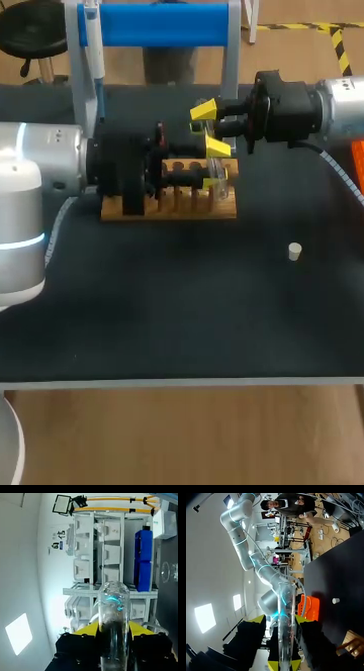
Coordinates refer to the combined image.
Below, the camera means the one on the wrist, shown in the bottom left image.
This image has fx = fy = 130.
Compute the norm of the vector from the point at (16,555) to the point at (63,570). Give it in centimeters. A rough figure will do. 96 cm.
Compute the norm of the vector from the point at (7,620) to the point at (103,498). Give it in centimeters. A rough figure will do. 244 cm.
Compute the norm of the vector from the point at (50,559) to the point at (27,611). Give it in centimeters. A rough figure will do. 113 cm.
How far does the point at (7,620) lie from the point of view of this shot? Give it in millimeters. 1856 mm.
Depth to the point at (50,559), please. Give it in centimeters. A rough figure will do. 258 cm.
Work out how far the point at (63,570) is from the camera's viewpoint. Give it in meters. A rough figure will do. 2.56 m.
